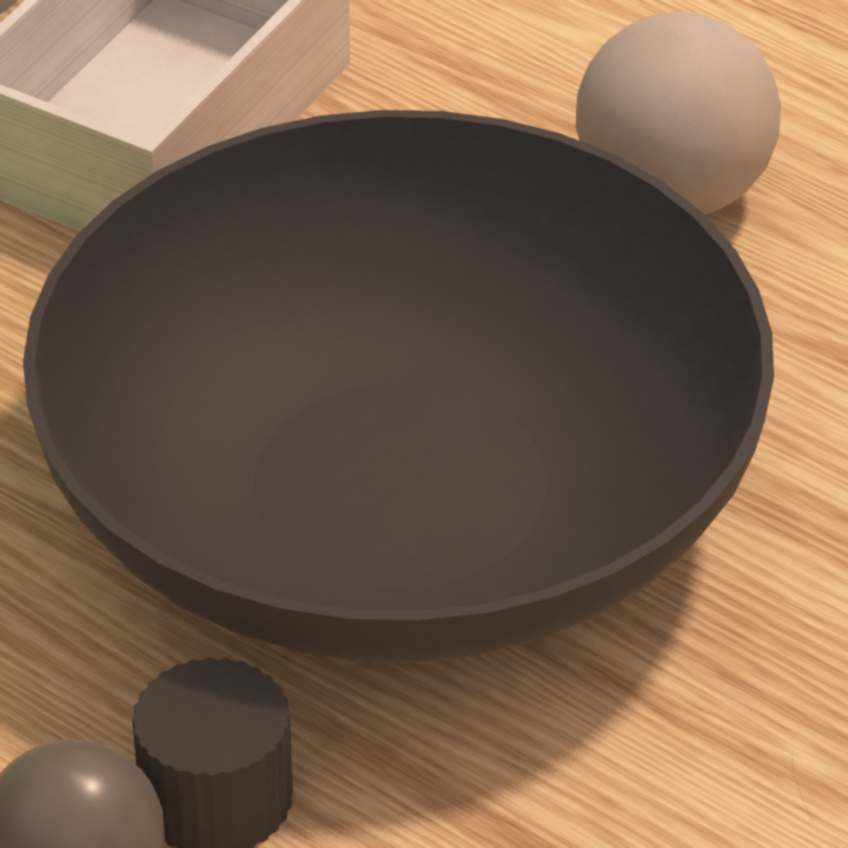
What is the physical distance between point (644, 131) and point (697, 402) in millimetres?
89

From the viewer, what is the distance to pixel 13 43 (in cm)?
108.1

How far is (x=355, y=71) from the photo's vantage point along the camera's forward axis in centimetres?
112.5

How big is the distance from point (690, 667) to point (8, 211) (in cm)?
25.2

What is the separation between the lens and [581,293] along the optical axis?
1025 mm

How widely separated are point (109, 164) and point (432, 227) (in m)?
0.090

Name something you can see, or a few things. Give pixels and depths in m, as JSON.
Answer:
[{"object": "cap", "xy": [215, 752], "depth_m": 0.896}, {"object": "bowl", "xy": [398, 382], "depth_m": 1.023}]

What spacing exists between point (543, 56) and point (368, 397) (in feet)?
0.517

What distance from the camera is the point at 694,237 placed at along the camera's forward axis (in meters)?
1.000

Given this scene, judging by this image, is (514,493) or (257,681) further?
(514,493)

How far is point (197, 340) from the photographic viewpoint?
3.343 feet

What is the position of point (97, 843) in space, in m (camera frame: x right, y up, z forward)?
(-0.074, -0.095, 0.869)

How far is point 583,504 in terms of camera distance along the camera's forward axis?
98.8 cm

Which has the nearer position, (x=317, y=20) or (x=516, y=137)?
(x=516, y=137)

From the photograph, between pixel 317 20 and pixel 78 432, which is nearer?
pixel 78 432

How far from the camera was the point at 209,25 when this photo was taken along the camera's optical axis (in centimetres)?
113.6

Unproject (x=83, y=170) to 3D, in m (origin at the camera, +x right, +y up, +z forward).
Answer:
(-0.093, 0.070, 1.056)

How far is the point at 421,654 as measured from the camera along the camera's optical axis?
91.1 centimetres
